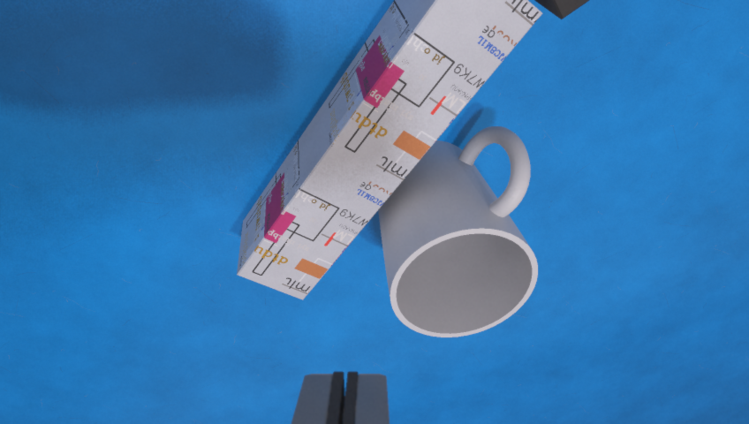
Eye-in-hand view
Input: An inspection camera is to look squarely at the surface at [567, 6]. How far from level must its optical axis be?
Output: 90 degrees
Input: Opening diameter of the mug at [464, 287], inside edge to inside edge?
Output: 0.07 m
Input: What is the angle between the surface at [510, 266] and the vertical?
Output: 3 degrees
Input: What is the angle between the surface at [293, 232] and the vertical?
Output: 90 degrees
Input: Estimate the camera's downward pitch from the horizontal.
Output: 52 degrees
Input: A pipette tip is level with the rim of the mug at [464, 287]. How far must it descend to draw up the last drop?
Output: 0.09 m
